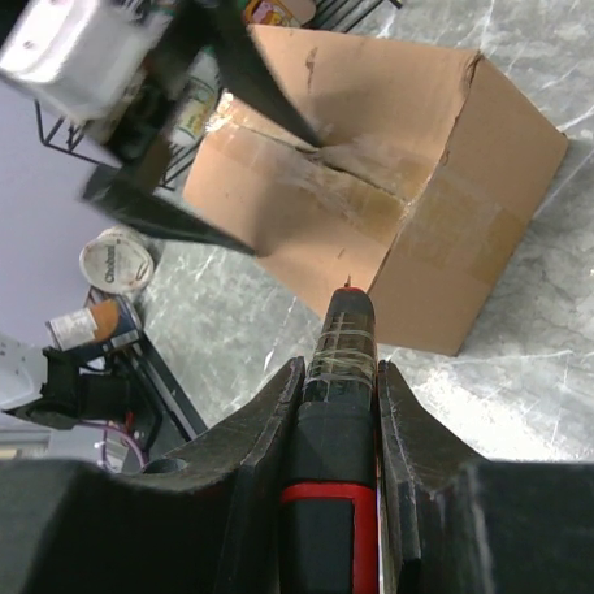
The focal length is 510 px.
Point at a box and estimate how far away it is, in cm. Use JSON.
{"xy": [417, 202], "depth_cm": 26.5}
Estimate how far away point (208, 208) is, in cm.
42.4
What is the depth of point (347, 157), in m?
0.309
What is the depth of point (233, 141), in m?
0.413
